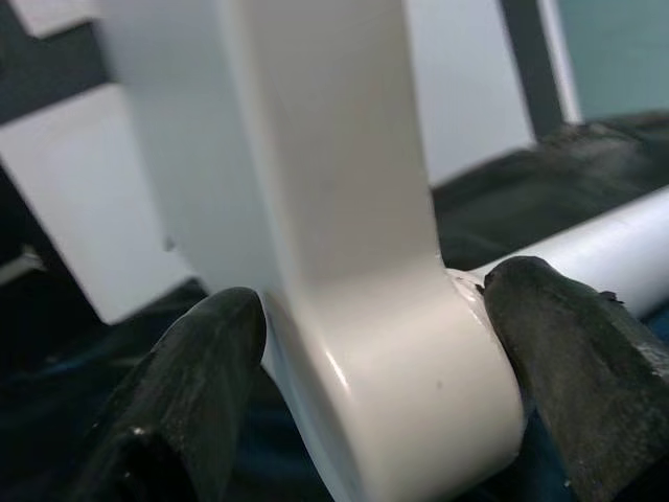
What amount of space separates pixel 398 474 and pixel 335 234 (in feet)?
0.156

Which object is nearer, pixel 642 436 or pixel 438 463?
pixel 642 436

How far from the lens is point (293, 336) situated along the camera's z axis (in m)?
0.092

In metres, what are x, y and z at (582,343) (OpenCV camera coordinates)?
(0.040, 0.015, 0.069)

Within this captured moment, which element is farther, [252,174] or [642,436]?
[252,174]

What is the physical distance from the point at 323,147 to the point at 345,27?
21 mm

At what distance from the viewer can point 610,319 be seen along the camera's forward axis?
67mm

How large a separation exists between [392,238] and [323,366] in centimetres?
3.0

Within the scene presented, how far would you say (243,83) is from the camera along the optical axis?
76 millimetres

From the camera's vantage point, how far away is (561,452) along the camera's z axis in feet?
0.235

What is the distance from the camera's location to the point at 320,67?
0.077m

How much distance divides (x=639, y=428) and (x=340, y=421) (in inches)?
1.93

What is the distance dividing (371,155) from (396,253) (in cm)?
2.2

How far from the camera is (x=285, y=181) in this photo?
79 millimetres

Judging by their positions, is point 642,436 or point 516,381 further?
point 516,381

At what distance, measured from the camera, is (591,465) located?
6.5cm

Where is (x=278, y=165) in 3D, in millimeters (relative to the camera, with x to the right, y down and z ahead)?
(-11, -15, 78)

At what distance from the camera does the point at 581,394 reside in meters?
0.068

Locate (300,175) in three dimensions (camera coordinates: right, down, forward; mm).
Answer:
(-7, -14, 79)

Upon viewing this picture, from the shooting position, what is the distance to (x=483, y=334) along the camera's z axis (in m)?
0.088
